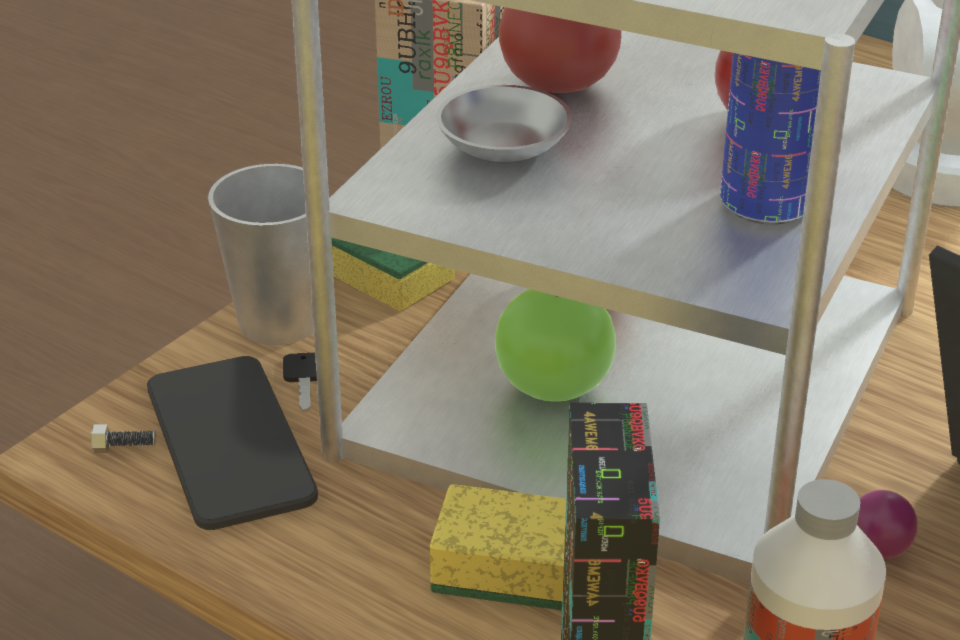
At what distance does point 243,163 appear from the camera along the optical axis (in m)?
2.614

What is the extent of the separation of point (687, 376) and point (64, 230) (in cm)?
152.0

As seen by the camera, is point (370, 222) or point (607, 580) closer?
point (607, 580)

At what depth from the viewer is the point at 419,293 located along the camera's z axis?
1226mm

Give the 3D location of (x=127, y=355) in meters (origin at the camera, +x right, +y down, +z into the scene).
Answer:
(-0.447, 0.045, 2.214)

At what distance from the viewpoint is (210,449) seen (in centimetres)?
108.3

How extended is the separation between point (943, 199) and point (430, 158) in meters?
0.481

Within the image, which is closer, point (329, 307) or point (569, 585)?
point (569, 585)

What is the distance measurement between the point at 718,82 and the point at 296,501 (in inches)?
14.05

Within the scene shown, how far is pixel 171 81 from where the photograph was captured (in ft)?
9.294

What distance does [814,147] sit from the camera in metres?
0.824

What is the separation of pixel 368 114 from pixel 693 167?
1756 millimetres

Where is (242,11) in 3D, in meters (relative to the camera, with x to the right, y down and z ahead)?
(-0.415, -0.539, 3.051)

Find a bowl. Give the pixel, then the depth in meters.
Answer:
[504, 121], 1.063 meters

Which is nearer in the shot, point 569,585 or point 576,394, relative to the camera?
point 569,585

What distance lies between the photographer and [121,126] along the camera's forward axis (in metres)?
2.708

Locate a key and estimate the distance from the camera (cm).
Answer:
[301, 374], 115.4 cm

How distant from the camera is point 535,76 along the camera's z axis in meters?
1.074

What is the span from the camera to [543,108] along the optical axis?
105.9cm
